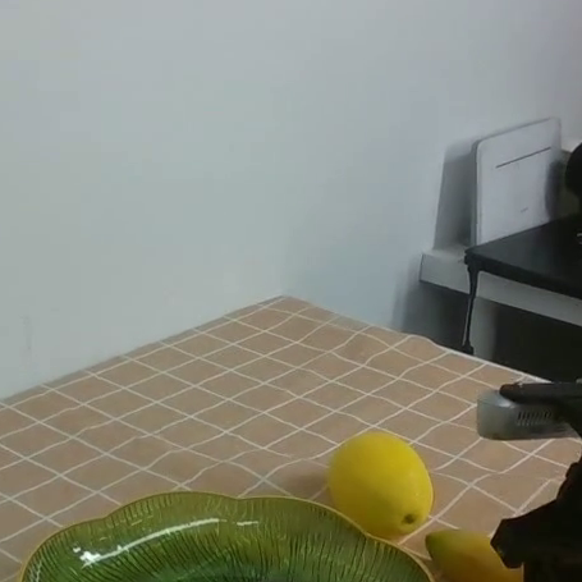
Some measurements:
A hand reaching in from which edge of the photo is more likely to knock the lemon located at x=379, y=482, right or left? right
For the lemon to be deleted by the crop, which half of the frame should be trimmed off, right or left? right
